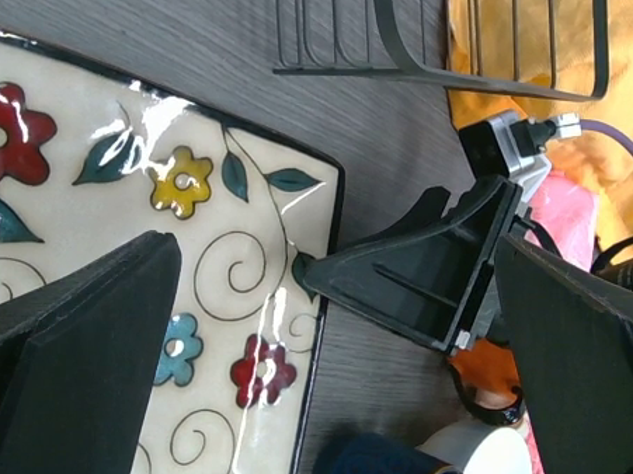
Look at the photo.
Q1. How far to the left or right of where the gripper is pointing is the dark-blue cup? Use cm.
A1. 1.3 right

